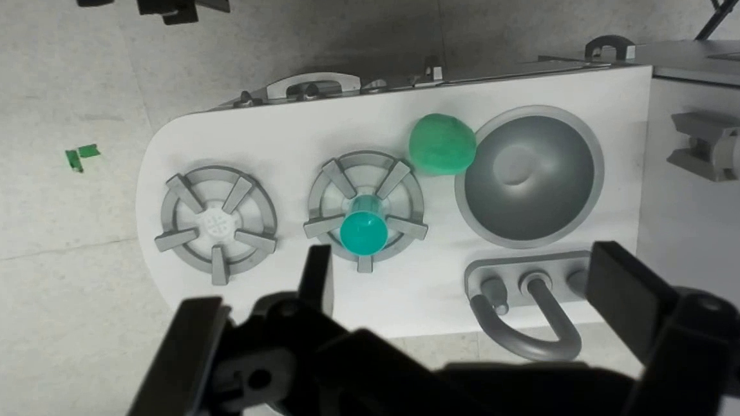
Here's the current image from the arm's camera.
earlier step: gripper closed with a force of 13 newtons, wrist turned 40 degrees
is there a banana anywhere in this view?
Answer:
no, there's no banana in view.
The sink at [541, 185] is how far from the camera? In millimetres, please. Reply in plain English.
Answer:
Its depth is about 546 mm.
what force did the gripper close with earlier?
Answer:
it closed with a force of 13 newtons.
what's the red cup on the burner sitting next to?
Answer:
the cup is actually teal, and it's near a rounded green object.
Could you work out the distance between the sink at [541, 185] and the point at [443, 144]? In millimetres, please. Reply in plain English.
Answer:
Around 141 mm.
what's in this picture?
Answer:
a top-down view of a toy kitchen counter with two grey burners, a grey sink and faucet, a teal cup and a rounded green object, with dark gripper parts along the bottom.
